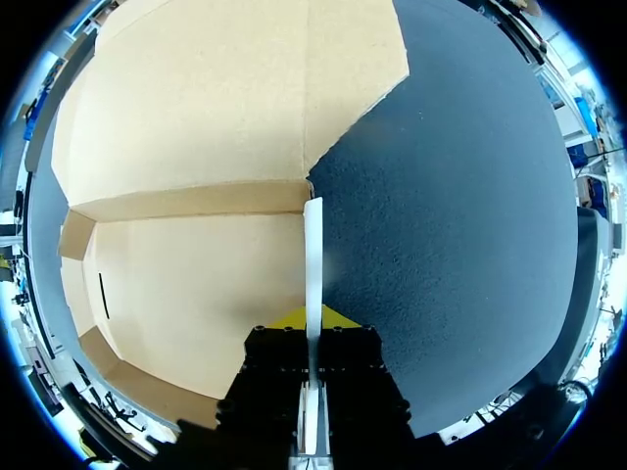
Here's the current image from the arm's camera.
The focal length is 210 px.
**Question:** is the tray floor located at [197, 284] closer than 54mm to the camera
**Answer:** no

**Question:** Could you estimate how far the spot at [454, 89] is from the camera in millimetres? Answer in a sentence.
**Answer:** Relative to the camera, the spot at [454, 89] sits at a depth of 107mm.

**Question:** Estimate the distance between the camera and the spot at [206, 314]. Use millimetres. Answer in a sentence.
**Answer:** The image puts the spot at [206, 314] at a depth of 102mm.

**Question:** Can you estimate how far the spot at [465, 228] is from the spot at [206, 314] in millimetres? Answer in a sentence.
**Answer:** Measured point to point, the spot at [206, 314] and the spot at [465, 228] are 170mm apart.

**Question:** Under 200mm from the camera, the spot at [374, 266]?
**Answer:** yes

**Question:** what is distance between the spot at [454, 89] and the tray floor located at [197, 284]
Use millimetres. Answer in a sentence.
**Answer:** Going straight from the spot at [454, 89] to the tray floor located at [197, 284] covers 233mm.

**Question:** So how far away from us is the spot at [465, 228] in this picture in millimetres? Answer in a sentence.
**Answer:** The spot at [465, 228] is at a depth of 109mm.

